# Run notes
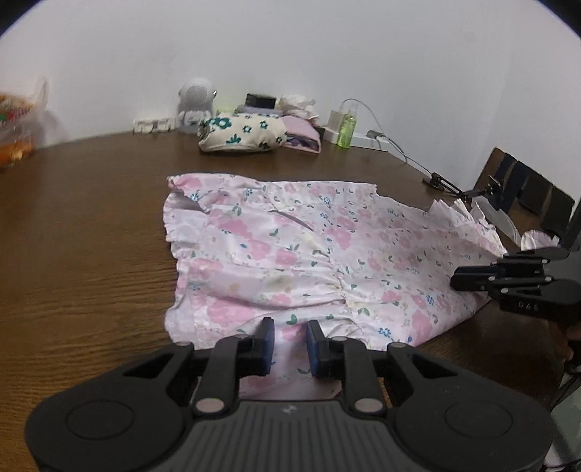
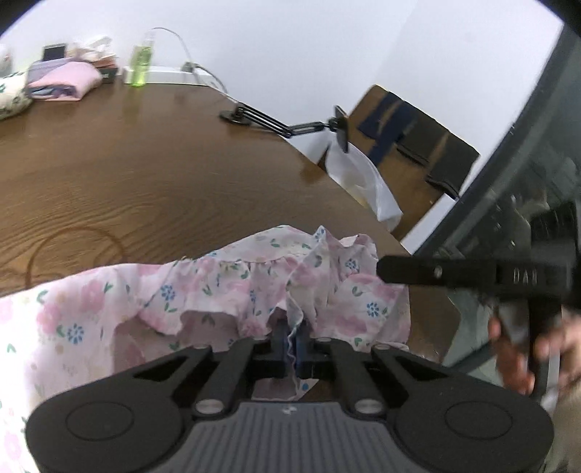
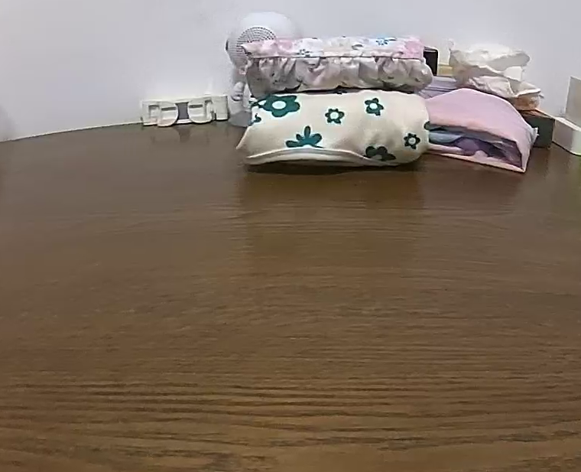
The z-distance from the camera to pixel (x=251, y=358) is 0.229 metres.
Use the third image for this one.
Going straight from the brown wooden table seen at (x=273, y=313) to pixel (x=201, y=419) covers 0.077 metres.
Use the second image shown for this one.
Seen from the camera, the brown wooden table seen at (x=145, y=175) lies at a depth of 0.223 metres.
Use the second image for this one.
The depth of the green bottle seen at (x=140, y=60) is 0.359 metres.
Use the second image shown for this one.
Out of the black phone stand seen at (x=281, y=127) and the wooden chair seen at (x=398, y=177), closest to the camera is the black phone stand.
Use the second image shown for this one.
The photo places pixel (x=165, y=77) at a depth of 0.442 metres.
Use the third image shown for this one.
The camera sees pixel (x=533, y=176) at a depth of 0.489 metres.
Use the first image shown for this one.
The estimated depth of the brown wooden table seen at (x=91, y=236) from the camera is 0.212 metres.
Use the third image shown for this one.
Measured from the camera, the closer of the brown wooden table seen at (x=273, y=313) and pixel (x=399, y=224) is the brown wooden table seen at (x=273, y=313).
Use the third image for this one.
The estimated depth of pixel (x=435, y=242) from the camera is 0.337 metres.
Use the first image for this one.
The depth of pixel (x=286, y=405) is 0.061 metres.
